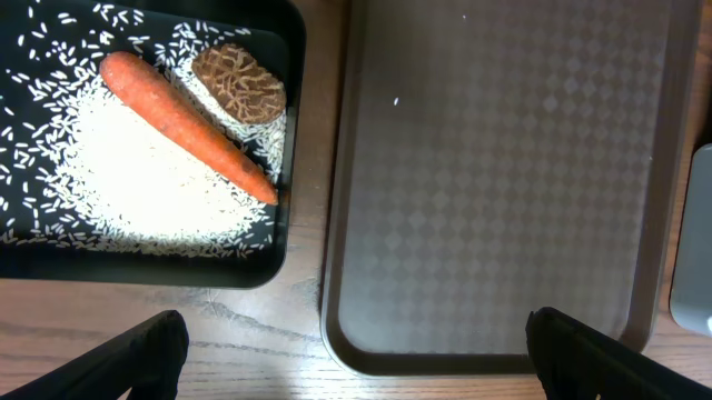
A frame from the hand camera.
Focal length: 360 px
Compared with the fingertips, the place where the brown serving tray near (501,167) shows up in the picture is higher.
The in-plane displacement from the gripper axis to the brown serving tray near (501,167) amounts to 11.8 centimetres to the right and 3.4 centimetres down.
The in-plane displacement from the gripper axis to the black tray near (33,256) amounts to 21.4 centimetres to the left and 6.5 centimetres down.
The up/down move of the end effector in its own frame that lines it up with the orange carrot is 1.2 centimetres up.
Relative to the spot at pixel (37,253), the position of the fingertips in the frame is lower.
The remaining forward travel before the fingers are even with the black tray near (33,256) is 12.5 centimetres.
